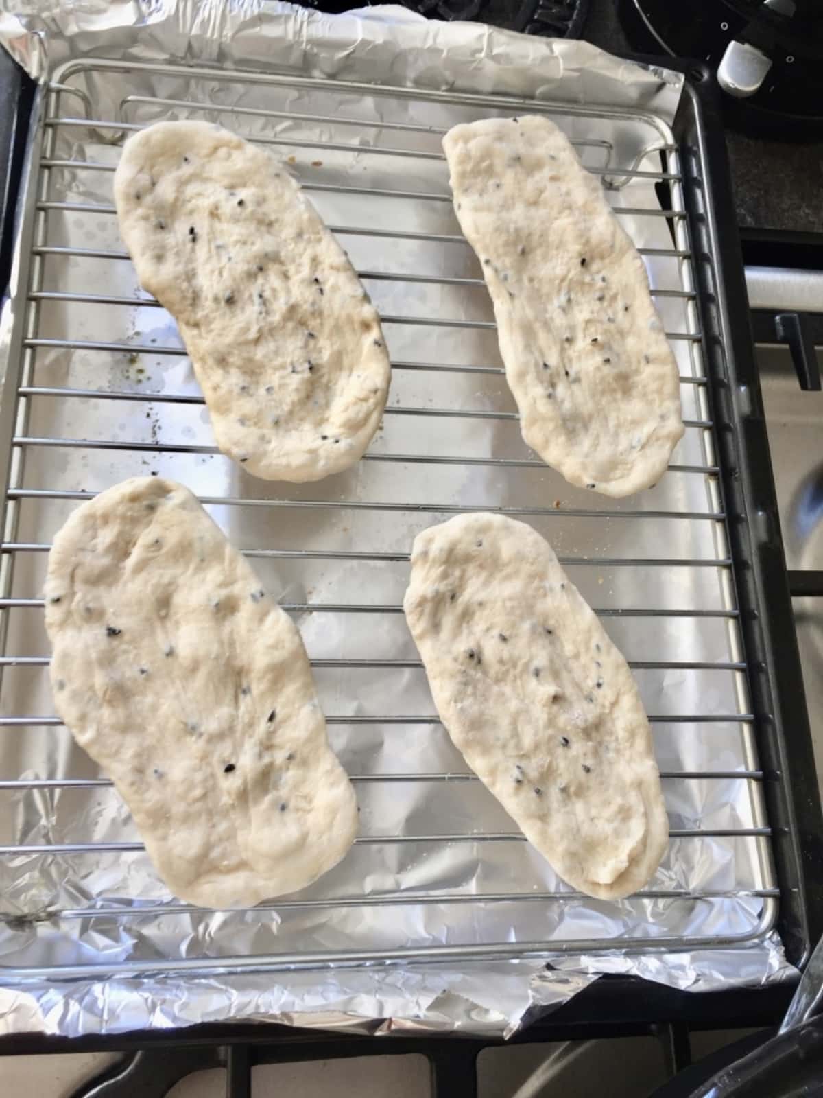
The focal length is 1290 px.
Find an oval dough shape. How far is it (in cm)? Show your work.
Position in the image: (193, 697)
Opposite edges: (98, 497), (285, 892)
Size in the image = √((285 - 98)² + (892 - 497)²) = 437 px
Physical size ≈ 17.5 cm
Distance from the camera = focal length × physical size / size in the image = 1290 × 17.5 / 437 = 51.7 cm
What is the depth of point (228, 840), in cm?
50.3
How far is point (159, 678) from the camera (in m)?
0.516
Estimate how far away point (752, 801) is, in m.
0.551
